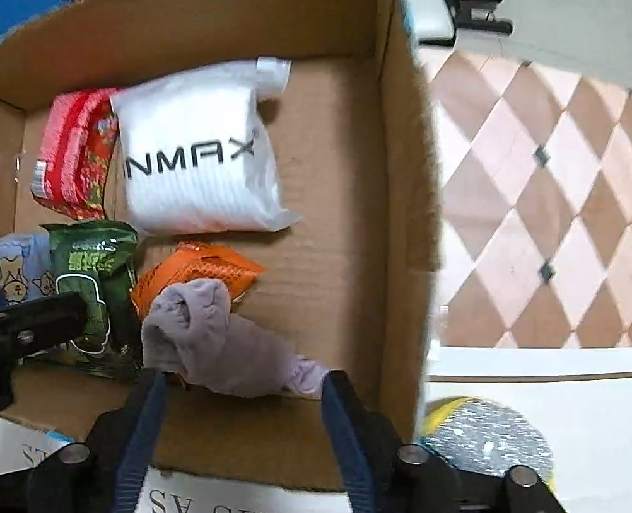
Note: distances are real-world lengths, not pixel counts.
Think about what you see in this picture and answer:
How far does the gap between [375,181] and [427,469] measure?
19.6cm

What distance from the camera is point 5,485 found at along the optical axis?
55mm

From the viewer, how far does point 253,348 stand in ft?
0.67

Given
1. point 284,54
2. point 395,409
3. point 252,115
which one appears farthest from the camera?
point 284,54

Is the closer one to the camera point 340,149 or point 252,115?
point 252,115

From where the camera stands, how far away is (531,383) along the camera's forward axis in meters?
0.24

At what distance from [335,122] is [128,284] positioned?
0.17 m

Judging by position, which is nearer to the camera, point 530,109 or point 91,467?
point 91,467

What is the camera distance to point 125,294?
231 mm

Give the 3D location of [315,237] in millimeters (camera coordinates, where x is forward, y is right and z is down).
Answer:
(250, 0, -12)

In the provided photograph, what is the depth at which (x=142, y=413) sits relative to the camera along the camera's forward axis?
0.295 feet

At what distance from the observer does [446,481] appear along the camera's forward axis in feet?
0.23

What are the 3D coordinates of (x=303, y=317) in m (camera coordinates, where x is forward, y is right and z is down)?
(0.249, -0.008, 0.039)

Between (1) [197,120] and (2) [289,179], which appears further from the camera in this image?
(2) [289,179]

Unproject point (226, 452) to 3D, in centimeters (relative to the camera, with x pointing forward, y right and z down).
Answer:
(16.0, -3.9, 9.1)

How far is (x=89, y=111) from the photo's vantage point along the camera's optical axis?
232mm

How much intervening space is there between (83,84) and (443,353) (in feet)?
1.12

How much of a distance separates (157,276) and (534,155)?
0.891ft

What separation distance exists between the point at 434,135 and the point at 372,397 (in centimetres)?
16.8

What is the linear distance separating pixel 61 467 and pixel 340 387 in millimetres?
79

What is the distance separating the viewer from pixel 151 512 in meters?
0.26

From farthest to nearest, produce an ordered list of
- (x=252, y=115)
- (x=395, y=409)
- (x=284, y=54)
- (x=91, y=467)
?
1. (x=284, y=54)
2. (x=252, y=115)
3. (x=395, y=409)
4. (x=91, y=467)

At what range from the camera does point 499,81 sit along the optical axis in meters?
0.25
